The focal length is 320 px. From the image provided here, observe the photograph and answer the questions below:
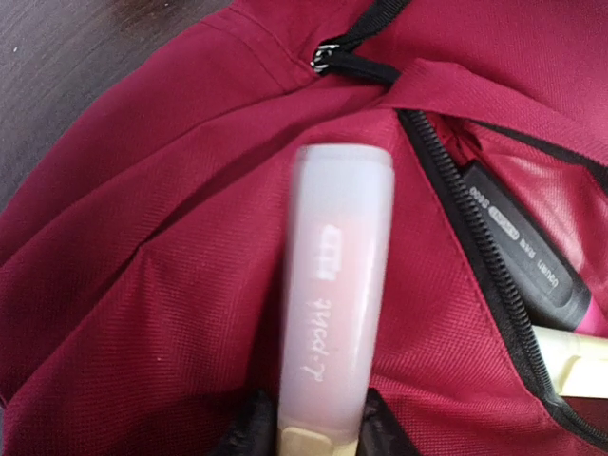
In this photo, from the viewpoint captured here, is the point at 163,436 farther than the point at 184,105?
No

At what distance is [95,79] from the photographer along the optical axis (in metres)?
0.16

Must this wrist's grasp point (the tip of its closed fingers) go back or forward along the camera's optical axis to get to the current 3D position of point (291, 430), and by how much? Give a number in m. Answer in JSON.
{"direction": "back", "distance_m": 0.020}

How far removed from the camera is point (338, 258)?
0.07 metres

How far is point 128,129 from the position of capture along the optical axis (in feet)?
0.28

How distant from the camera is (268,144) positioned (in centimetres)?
9.0

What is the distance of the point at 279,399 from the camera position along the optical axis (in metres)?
0.08

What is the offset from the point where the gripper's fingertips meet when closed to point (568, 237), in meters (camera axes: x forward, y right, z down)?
(0.002, 0.097, -0.053)

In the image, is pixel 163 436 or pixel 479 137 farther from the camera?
pixel 479 137

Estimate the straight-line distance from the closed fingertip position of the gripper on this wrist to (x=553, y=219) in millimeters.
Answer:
107

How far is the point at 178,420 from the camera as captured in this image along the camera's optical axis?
0.227 feet

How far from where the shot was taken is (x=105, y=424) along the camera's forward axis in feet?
0.18

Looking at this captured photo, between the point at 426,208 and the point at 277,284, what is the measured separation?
4.4 centimetres

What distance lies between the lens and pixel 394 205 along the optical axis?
8.3cm

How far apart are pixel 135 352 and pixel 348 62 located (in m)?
0.12

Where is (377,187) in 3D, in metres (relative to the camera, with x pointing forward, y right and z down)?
(0.072, 0.015, -0.012)

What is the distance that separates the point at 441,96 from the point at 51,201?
113 mm

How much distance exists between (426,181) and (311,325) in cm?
4.7

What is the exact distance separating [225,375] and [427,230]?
6.7 centimetres

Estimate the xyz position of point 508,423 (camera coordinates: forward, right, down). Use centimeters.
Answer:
(8.2, 6.7, 6.3)

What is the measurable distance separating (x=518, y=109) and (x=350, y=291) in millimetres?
66

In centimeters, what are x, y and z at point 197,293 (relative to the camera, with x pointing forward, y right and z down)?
(7.5, -2.9, 1.4)

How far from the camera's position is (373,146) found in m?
0.08

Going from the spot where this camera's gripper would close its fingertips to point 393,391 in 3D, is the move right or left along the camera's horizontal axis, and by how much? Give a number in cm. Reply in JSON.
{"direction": "right", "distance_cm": 2.4}
